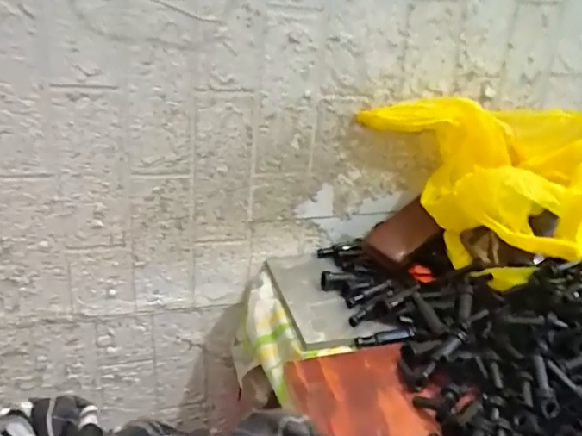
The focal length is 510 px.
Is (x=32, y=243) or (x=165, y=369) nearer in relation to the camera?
(x=32, y=243)

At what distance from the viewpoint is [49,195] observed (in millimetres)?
622

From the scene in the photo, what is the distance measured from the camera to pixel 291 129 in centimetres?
65.3

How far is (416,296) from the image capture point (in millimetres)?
598

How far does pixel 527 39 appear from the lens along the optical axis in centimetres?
69.5

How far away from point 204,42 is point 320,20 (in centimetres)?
13.5

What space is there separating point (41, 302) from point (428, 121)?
1.806 ft

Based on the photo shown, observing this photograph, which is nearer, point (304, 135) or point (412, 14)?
point (412, 14)

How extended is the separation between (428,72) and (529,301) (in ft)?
1.01

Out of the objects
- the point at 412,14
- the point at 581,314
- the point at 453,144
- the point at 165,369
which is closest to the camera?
the point at 581,314

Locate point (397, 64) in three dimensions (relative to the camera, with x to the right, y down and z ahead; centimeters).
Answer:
(13.6, -19.7, 65.8)

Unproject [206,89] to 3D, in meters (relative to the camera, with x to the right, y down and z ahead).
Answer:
(-0.100, -0.153, 0.612)

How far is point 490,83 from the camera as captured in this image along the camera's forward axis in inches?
27.67

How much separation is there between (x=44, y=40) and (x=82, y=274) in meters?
0.29

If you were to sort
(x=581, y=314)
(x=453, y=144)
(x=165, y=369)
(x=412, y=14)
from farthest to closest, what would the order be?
1. (x=165, y=369)
2. (x=453, y=144)
3. (x=412, y=14)
4. (x=581, y=314)

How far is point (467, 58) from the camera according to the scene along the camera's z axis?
2.197 feet

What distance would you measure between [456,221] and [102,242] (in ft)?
1.49

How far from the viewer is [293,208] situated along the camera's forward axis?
2.332 feet

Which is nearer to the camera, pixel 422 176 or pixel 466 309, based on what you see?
pixel 466 309

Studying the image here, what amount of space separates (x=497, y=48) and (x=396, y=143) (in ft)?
0.61

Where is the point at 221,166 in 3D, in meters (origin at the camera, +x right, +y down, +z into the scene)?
(-0.090, -0.066, 0.661)

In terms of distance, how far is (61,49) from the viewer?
566 mm

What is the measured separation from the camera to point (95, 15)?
55.2 cm
